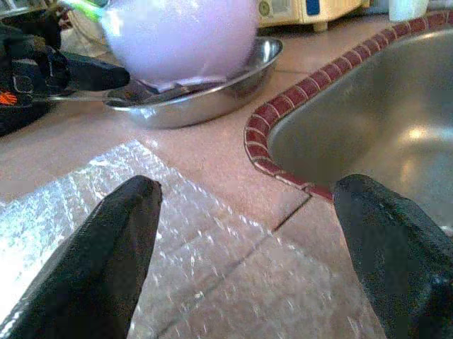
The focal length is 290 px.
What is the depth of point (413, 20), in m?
0.33
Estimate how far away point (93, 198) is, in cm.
18.2
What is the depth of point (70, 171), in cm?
22.7
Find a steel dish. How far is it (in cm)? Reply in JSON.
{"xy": [213, 95], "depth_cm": 22.0}
